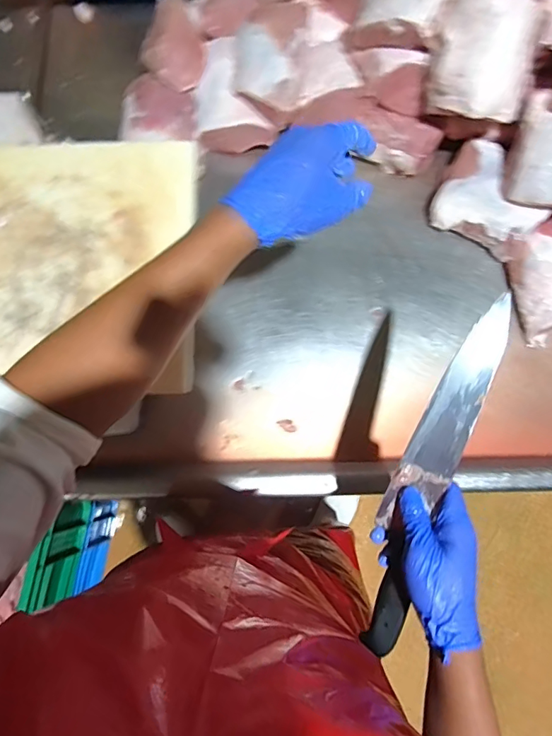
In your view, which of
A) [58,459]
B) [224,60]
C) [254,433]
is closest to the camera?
[58,459]

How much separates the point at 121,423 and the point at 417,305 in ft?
1.49

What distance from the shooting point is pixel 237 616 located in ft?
0.88

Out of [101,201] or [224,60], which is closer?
[101,201]

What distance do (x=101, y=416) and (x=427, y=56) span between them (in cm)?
63.9

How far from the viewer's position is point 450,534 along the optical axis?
0.42 metres

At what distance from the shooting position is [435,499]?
17.69 inches

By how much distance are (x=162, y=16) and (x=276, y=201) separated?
55.8 cm

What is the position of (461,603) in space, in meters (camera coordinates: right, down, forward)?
(0.152, 0.196, 0.395)

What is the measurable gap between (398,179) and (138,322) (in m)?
0.58

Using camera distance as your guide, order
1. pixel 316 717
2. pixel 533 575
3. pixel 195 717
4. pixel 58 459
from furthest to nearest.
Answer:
pixel 533 575
pixel 58 459
pixel 316 717
pixel 195 717

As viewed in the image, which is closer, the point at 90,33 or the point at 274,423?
the point at 274,423

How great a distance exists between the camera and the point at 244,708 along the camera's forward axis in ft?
0.67

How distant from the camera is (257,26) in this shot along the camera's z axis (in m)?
0.71

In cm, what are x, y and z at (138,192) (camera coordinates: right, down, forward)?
(-16.2, -20.4, 53.2)

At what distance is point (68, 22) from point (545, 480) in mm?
1069

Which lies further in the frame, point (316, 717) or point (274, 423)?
point (274, 423)

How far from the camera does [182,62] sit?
27.22 inches

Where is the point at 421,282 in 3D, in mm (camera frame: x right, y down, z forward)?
(212, -126, 704)

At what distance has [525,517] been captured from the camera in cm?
145.9

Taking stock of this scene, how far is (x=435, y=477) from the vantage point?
450 mm

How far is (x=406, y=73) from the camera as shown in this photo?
26.51 inches

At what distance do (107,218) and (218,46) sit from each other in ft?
1.36
